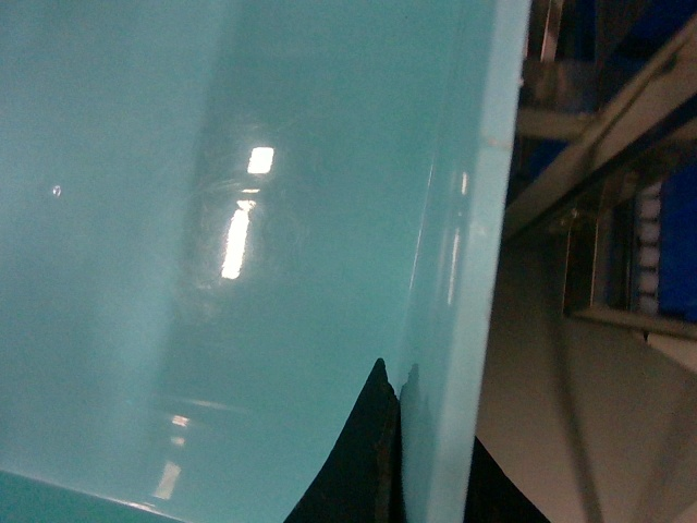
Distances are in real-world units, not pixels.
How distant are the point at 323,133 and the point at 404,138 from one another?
28mm

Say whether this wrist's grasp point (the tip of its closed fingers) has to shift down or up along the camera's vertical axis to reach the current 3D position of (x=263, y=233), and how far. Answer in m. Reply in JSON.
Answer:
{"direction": "up", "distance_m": 0.037}

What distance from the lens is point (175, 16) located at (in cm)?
16.8

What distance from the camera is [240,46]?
0.163 m

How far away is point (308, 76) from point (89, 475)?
16.5 centimetres

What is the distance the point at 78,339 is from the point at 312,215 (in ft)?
0.333

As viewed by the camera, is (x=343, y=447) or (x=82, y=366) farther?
(x=82, y=366)

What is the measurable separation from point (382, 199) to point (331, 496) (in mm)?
107

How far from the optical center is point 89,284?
0.167 meters

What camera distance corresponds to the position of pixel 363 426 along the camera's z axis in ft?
0.249

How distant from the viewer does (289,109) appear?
0.158 metres

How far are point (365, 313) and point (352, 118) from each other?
69 millimetres

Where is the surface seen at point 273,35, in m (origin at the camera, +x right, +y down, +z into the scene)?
(-0.031, -0.088, 0.161)

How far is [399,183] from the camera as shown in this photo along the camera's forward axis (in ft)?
0.499

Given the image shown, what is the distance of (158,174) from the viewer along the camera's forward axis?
0.164 m

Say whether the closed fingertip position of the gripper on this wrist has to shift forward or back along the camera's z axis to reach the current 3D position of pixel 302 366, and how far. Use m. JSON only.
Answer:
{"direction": "forward", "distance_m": 0.049}

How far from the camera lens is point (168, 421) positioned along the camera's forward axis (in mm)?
157

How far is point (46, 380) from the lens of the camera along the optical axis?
0.167m

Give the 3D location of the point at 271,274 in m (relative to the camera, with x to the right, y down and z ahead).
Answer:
(-0.030, 0.001, 0.155)

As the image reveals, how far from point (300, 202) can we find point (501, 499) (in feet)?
0.379

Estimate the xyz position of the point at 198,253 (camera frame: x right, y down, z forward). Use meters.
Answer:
(-0.058, -0.007, 0.160)

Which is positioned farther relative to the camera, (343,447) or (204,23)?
(204,23)

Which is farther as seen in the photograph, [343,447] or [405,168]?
[405,168]

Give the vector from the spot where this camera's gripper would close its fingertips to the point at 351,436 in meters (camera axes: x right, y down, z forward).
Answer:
(-0.010, 0.005, -0.027)

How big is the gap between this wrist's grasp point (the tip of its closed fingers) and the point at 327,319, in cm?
5.3
